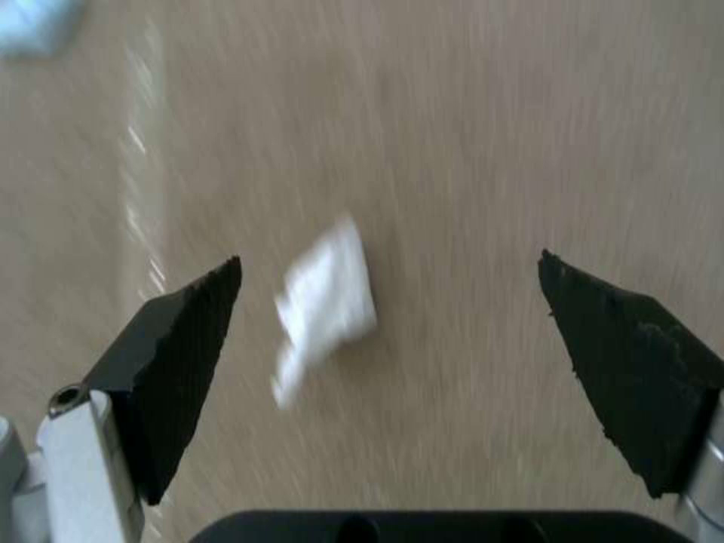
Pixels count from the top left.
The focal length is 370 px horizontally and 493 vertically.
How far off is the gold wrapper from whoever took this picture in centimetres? There isn't a gold wrapper in this view.
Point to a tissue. (326, 306)
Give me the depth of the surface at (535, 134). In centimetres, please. 29.3 cm from the camera.
